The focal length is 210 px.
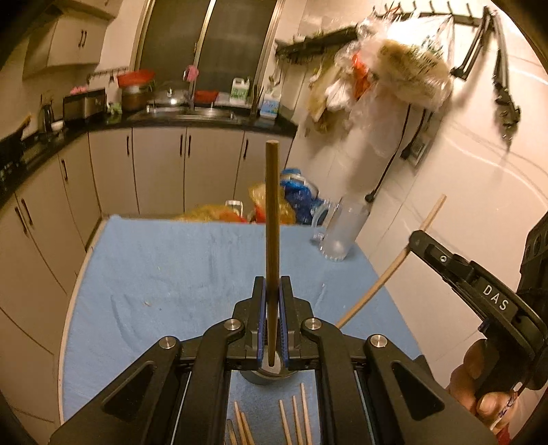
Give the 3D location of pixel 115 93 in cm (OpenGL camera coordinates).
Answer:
(-128.5, 109.4, -108.4)

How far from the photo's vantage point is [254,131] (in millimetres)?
1241

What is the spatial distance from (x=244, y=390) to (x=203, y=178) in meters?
1.326

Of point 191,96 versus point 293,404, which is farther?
point 191,96

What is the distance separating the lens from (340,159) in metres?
0.880

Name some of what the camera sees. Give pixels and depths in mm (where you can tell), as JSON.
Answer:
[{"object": "dark utensil holder", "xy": [269, 374], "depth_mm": 205}, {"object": "clear glass mug", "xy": [337, 236]}, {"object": "loose chopsticks", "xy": [297, 427]}, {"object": "blue-covered worktop", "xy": [164, 267], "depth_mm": 379}, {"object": "dark chopstick", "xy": [272, 219]}]

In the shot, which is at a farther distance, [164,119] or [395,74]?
[164,119]

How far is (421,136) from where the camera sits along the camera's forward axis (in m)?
0.467

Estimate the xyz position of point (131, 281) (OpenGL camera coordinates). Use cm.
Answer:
(-27.0, -10.3, -32.7)

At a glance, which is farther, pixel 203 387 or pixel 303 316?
pixel 303 316

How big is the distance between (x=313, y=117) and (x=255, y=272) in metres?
0.786

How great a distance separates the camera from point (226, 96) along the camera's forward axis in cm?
154.0

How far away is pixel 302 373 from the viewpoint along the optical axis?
284 mm

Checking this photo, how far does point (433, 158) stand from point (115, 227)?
869 mm

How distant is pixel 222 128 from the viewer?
1172 mm

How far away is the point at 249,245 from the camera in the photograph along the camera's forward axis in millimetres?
491

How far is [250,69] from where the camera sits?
1.447 meters

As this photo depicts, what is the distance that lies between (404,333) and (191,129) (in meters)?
1.386
